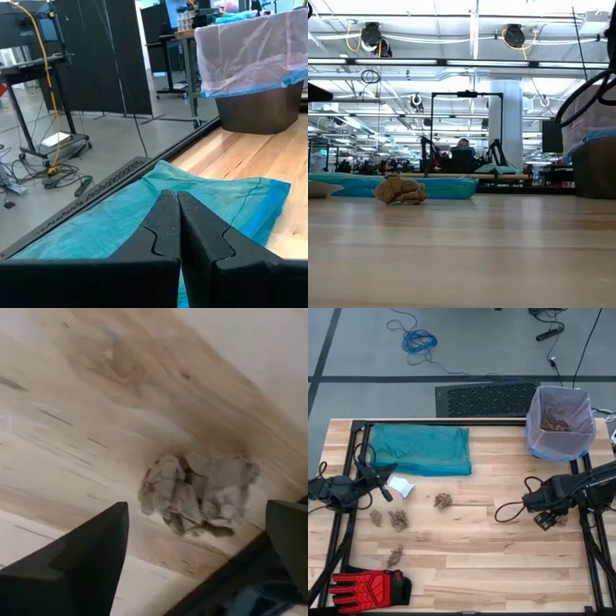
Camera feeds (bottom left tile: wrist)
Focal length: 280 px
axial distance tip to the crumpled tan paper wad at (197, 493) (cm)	4
